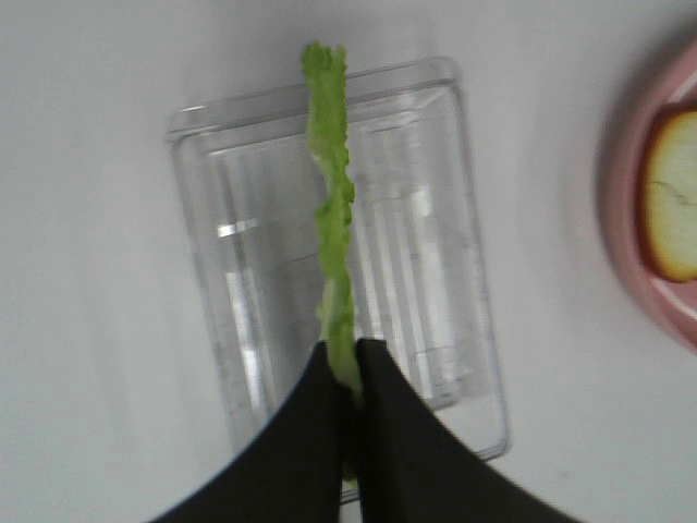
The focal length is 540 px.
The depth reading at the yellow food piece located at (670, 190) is twenty-nine centimetres.
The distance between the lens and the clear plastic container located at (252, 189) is twenty-nine centimetres.
